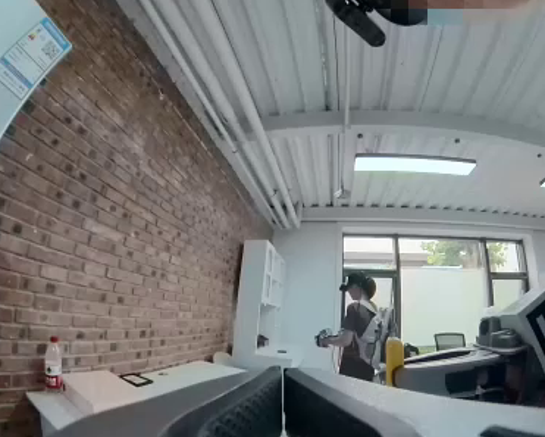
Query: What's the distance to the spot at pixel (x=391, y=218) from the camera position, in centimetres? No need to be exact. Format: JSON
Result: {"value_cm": 335}
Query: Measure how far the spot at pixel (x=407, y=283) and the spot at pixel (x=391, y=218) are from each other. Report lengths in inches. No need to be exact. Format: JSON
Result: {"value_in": 44}
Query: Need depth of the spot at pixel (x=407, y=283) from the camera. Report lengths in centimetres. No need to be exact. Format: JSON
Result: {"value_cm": 322}
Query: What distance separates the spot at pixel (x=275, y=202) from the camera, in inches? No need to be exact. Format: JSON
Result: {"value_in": 112}
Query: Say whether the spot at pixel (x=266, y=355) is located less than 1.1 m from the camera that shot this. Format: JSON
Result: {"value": false}
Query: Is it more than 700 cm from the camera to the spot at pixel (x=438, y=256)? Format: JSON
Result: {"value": false}
